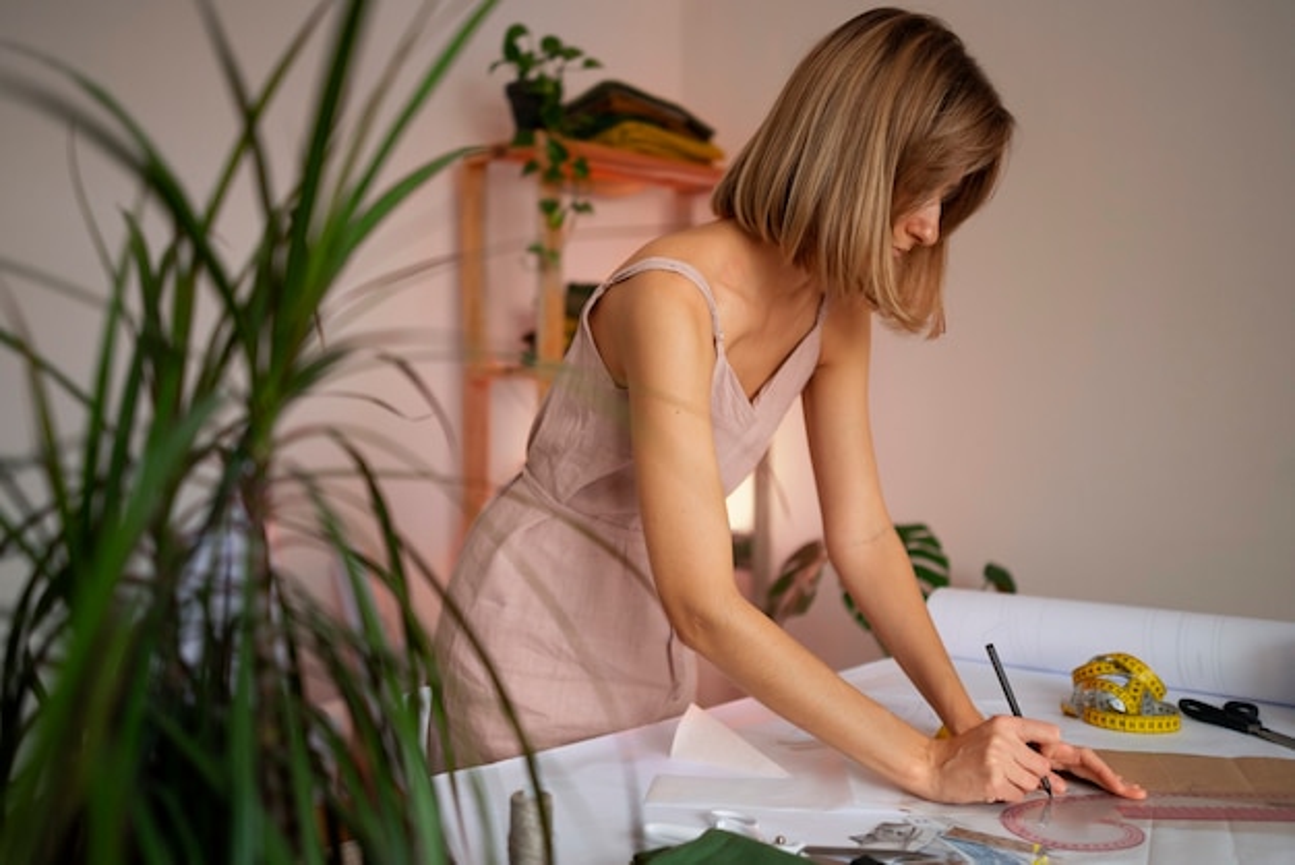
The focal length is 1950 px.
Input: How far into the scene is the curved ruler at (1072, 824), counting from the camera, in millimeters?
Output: Somewhere near 1612 mm.
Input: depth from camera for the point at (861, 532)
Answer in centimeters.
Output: It's 204.5 cm away.
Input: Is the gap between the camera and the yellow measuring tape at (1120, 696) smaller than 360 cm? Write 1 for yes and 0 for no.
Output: 1
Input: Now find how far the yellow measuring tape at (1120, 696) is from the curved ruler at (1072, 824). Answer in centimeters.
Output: Close to 30.4 cm.
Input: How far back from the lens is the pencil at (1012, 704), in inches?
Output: Depth: 71.0 in.
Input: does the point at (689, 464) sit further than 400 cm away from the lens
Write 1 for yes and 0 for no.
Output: 0
